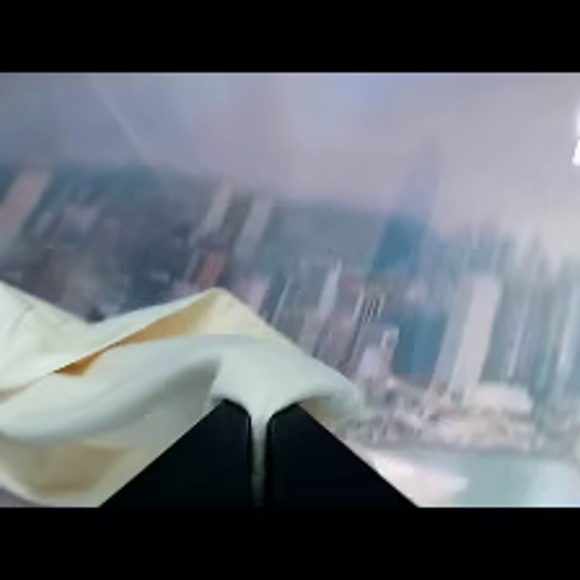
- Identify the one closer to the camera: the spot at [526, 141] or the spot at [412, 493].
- The spot at [412, 493]
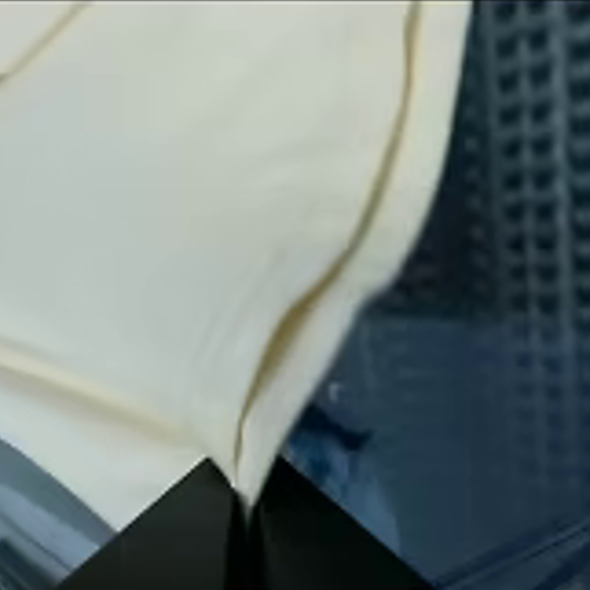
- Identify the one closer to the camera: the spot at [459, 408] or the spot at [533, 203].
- The spot at [533, 203]
